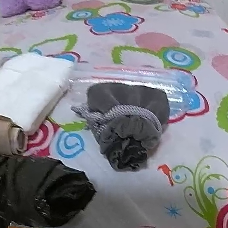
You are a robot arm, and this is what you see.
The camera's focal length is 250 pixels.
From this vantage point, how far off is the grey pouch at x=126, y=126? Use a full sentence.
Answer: The z-distance from the camera to the grey pouch at x=126, y=126 is 154 millimeters.
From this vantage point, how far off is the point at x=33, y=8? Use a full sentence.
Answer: The z-distance from the camera to the point at x=33, y=8 is 445 millimeters.
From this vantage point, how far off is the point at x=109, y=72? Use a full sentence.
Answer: The z-distance from the camera to the point at x=109, y=72 is 213 millimeters.
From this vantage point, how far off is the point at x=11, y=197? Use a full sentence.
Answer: The z-distance from the camera to the point at x=11, y=197 is 126 millimeters.
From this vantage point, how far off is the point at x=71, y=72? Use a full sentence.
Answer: The z-distance from the camera to the point at x=71, y=72 is 238 millimeters.
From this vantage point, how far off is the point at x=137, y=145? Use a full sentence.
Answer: The z-distance from the camera to the point at x=137, y=145 is 157 millimeters.
